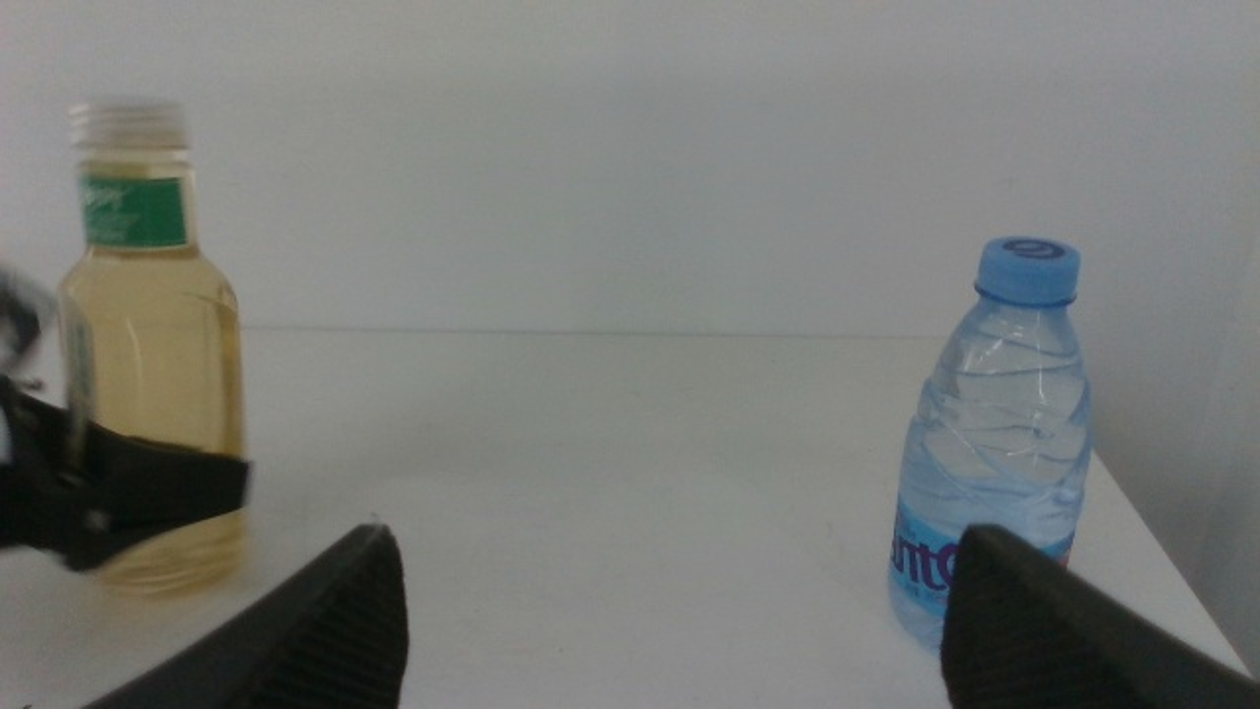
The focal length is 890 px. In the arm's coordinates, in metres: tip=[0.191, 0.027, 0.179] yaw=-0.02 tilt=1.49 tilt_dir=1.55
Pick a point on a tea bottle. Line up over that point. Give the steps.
Tea bottle: at (148, 375)
Going straight down, the gripper lands: below the picture
Gap right in the picture ~ -0.191 m
Gap up in the picture ~ 0.214 m
Picture right, in the arm's axes = (cos(yaw), sin(yaw)) = (cos(-0.02), sin(-0.02)) = (1.000, -0.020)
Picture up, in the arm's axes = (-sin(yaw), cos(yaw)) = (0.020, 1.000)
Move = gap right * picture right + gap up * picture up = -0.191 * (1.000, -0.020) + 0.214 * (0.020, 1.000) = (-0.187, 0.218) m
Target = tip + move = (0.191, 0.027) + (-0.187, 0.218) = (0.004, 0.245) m
Length of the move = sqrt((-0.187)**2 + 0.218**2) = 0.287 m
Already lined up (within 0.02 m)? 0.287 >= 0.02, so no
